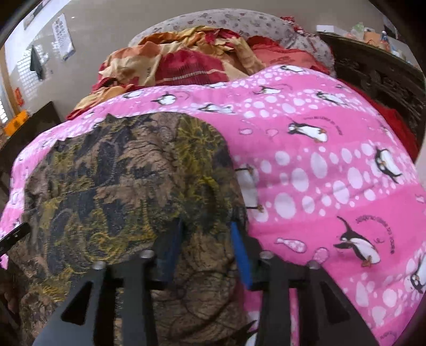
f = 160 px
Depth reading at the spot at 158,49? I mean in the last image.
47.1 cm
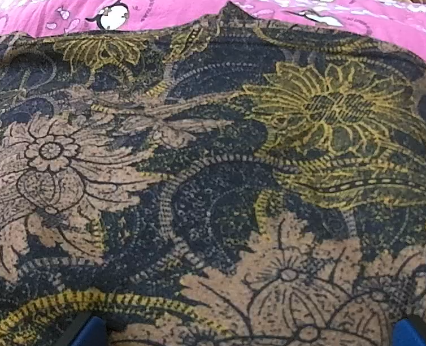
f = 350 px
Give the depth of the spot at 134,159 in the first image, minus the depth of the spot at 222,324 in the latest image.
4.6 cm
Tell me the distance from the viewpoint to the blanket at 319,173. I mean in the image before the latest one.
12.3 cm
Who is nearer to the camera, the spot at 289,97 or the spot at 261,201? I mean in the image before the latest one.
the spot at 261,201
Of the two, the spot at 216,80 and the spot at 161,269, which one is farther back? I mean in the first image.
the spot at 216,80
